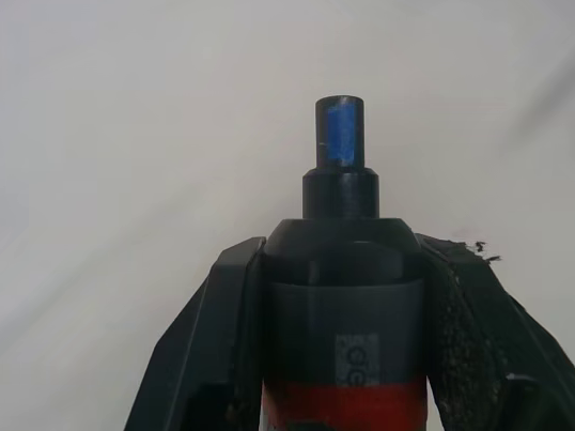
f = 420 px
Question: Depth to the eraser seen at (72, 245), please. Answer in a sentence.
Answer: I don't see any eraser in this image.

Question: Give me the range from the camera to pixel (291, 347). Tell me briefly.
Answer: Roughly 78 mm from the viewpoint.

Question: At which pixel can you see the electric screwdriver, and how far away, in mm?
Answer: (341, 305), 74 mm

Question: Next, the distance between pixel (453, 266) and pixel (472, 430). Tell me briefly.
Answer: Best guess: 26 mm.

